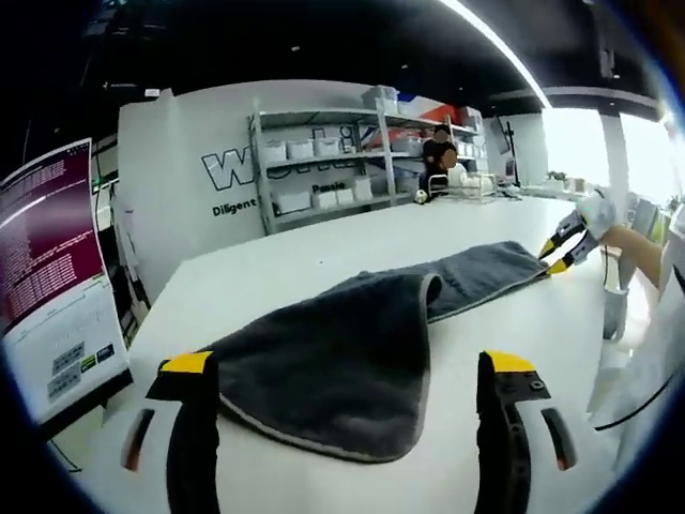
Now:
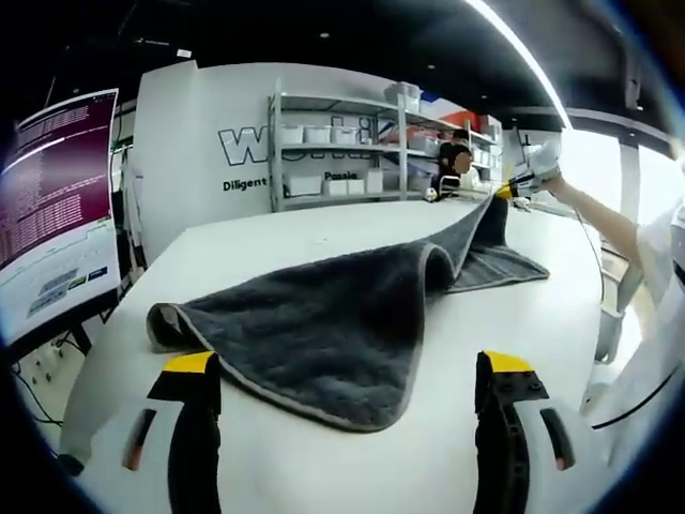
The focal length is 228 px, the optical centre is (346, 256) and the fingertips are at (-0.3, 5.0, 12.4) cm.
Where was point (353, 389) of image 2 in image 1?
[369, 424]
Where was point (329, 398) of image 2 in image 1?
[347, 436]
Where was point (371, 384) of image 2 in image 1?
[386, 417]
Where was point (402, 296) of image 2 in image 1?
[406, 327]
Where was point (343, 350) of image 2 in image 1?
[355, 387]
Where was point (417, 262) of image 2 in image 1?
[418, 293]
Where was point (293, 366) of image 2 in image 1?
[309, 408]
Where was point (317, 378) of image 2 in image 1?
[333, 417]
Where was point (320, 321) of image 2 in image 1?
[330, 360]
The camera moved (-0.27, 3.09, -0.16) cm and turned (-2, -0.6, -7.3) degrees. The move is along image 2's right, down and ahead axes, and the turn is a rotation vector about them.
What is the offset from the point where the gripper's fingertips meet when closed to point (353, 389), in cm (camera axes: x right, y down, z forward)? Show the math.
Match in image 1: (369, 424)
Lens distortion: too large to triangulate
Estimated depth ~ 15.7 cm
Right of the camera ~ 0.5 cm
Down from the camera ~ 10.4 cm
Offset = (right, down, depth) - fingertips = (0.5, 10.4, 15.7) - (-0.3, 5.0, 12.4) = (0.8, 5.4, 3.3) cm
If I closed now, would that point be between the fingertips? no
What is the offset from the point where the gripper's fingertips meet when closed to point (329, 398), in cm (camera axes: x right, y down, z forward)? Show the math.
Match in image 1: (347, 436)
Lens distortion: too large to triangulate
Estimated depth ~ 14.6 cm
Right of the camera ~ -1.3 cm
Down from the camera ~ 10.6 cm
Offset = (right, down, depth) - fingertips = (-1.3, 10.6, 14.6) - (-0.3, 5.0, 12.4) = (-1.0, 5.6, 2.2) cm
If I closed now, would that point be between the fingertips? no
